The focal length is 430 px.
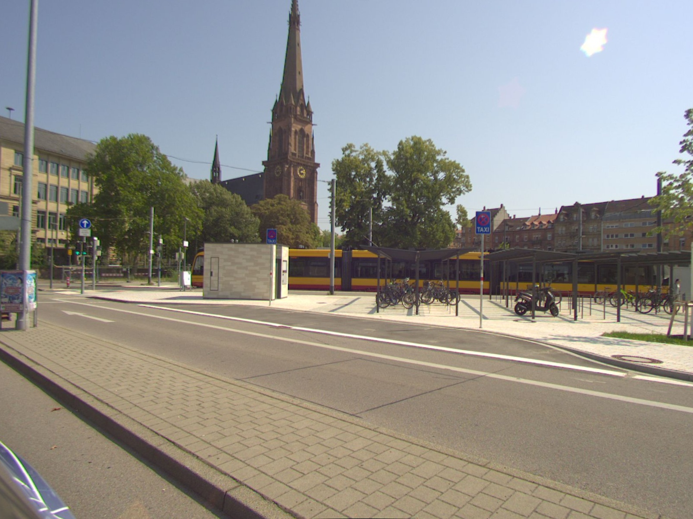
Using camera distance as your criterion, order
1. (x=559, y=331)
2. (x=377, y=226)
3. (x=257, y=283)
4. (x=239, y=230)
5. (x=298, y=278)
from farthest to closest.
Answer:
(x=239, y=230)
(x=377, y=226)
(x=298, y=278)
(x=257, y=283)
(x=559, y=331)

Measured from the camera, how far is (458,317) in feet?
51.5

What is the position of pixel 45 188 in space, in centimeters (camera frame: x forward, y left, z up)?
(7150, 4807, 1112)

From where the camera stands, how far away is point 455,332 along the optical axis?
1101 cm

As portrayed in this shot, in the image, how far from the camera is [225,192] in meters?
74.9

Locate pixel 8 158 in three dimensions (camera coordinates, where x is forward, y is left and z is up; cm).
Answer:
(6584, 4943, 1440)

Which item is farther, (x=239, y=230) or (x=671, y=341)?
(x=239, y=230)

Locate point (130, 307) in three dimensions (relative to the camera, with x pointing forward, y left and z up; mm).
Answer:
(18214, 8863, -1921)

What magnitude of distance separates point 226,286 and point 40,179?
65795 millimetres

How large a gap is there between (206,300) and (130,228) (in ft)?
149

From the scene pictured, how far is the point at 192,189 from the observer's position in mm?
73249

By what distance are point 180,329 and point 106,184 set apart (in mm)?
64485

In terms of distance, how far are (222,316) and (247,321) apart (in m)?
1.60

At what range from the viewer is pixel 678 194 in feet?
35.4

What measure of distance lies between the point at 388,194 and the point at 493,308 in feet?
146

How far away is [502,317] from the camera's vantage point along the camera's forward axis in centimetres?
1595

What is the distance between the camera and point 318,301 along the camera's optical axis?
23.1 metres

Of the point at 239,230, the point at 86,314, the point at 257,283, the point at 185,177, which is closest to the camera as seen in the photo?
the point at 86,314

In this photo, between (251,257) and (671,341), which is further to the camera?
(251,257)

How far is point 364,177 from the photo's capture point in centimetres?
6750

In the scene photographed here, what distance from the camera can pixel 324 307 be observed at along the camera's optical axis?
61.4ft

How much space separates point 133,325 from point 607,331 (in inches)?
534
